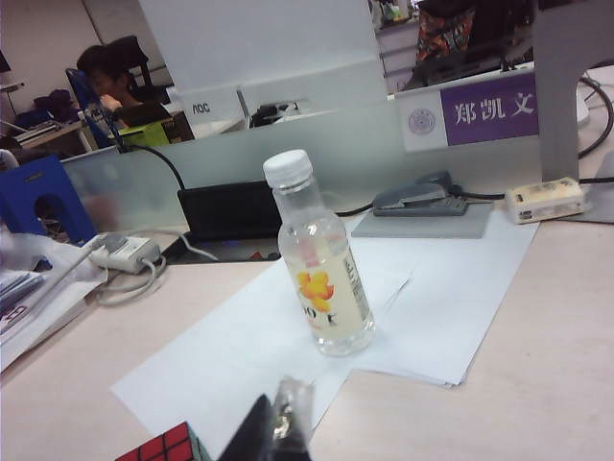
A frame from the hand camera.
[request] Check if pixel x=150, y=230 is closer to camera than pixel x=509, y=126. Format: JSON
[reply] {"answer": false}
[request] Does pixel x=153, y=249 lie beyond 40 inches of the camera? Format: JSON
[reply] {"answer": false}
[request] Calculate the distance from pixel x=153, y=249 to pixel x=150, y=230. (Unit: inches) A rough figure will do. Format: JSON
[reply] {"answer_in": 7}
